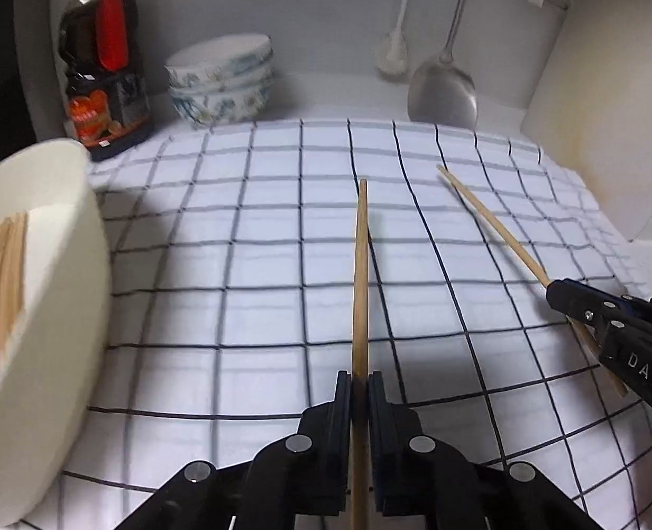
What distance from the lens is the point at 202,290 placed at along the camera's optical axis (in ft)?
0.610

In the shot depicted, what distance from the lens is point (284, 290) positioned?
0.190m

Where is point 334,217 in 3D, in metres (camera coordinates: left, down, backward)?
(-0.006, -0.035, -0.236)

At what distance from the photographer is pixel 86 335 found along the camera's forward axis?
123 mm

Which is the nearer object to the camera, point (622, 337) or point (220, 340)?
point (622, 337)

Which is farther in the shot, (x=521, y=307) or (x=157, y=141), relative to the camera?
(x=157, y=141)

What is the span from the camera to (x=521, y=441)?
0.423 feet

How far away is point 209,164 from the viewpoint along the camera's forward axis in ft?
0.889

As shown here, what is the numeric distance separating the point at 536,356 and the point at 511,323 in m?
0.028

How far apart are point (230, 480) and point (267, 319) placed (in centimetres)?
11.3

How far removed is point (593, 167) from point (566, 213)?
0.124 meters

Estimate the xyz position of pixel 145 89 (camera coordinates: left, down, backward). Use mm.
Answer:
(215, -210, -296)

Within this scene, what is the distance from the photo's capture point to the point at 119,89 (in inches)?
10.10

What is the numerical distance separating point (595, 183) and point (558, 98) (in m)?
0.147

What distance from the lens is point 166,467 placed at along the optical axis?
0.115 m

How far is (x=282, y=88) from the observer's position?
0.377m

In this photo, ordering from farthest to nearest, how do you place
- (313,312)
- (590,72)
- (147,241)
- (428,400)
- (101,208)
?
1. (590,72)
2. (101,208)
3. (147,241)
4. (313,312)
5. (428,400)

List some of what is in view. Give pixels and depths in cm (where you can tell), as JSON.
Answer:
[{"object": "hanging brush", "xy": [394, 60], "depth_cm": 35.3}, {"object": "cream tub", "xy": [69, 327]}, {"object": "dark oil bottle", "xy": [106, 57]}, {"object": "chopstick", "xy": [360, 274], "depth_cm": 16.0}, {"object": "checked cloth", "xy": [264, 284], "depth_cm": 19.1}, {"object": "metal spatula", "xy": [441, 91], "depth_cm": 31.6}]
